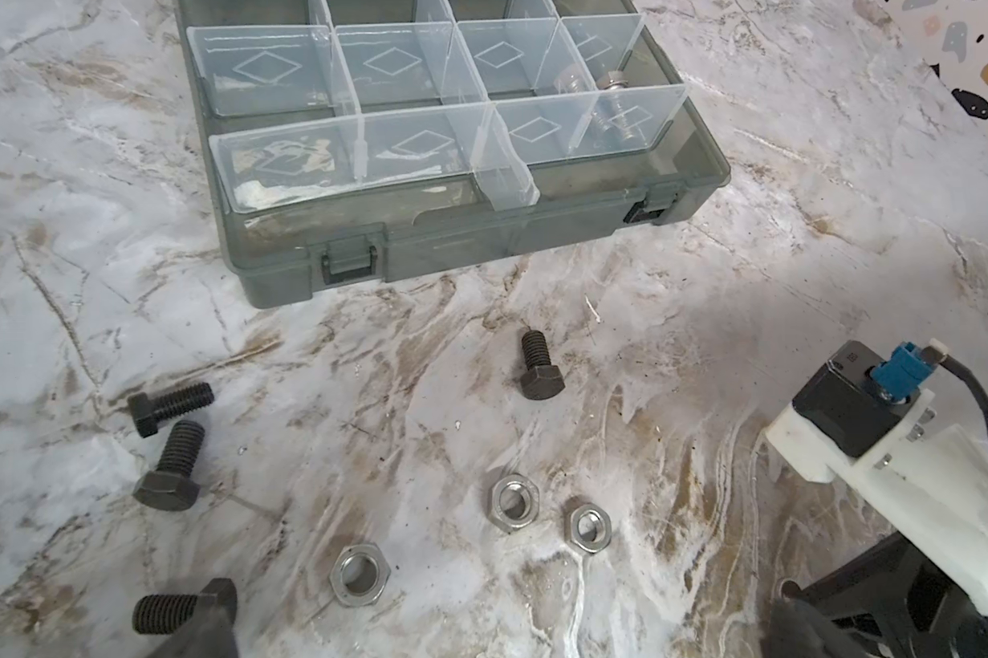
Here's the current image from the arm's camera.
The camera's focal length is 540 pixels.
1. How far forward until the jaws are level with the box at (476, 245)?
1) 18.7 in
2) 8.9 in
2
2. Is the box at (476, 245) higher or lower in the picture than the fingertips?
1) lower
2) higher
2
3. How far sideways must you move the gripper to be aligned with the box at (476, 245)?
0.6 in left.
